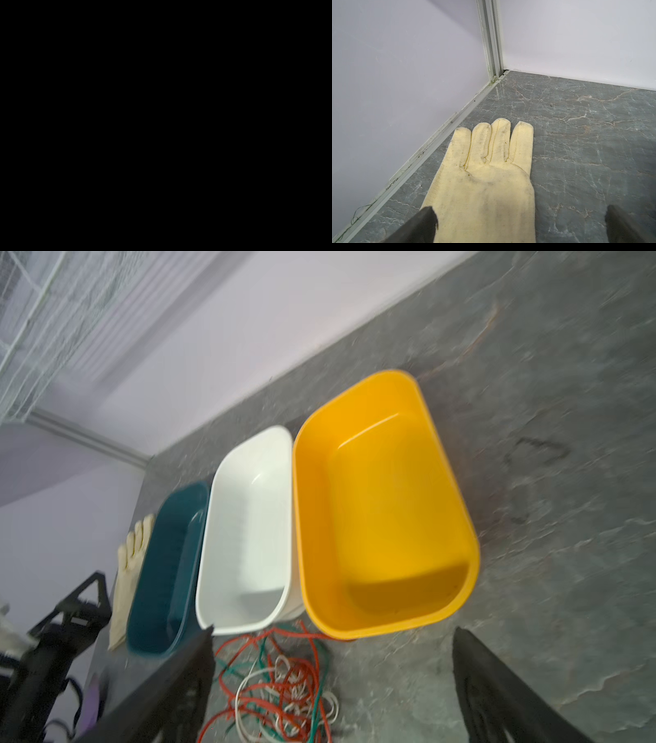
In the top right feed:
Q: how much left or right till im lined up with the pale yellow work glove located at x=486, y=193
(A) right by 3.5 centimetres (B) left by 3.5 centimetres
A: B
Q: what is distance of the pale yellow work glove located at x=486, y=193 to the camera
(A) 10.5 centimetres (B) 42.0 centimetres (C) 21.0 centimetres (D) 5.3 centimetres
A: C
